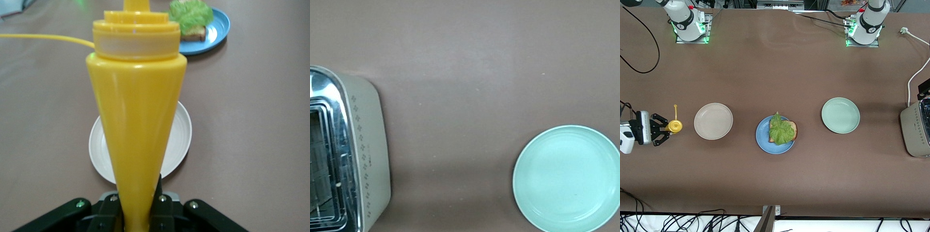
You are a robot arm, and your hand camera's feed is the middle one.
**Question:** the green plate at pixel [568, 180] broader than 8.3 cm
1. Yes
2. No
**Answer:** 1. Yes

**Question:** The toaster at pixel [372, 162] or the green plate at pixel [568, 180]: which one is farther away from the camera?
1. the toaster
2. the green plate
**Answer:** 2. the green plate

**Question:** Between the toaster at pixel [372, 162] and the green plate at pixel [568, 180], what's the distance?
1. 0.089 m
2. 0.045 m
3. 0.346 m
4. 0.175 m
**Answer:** 3. 0.346 m

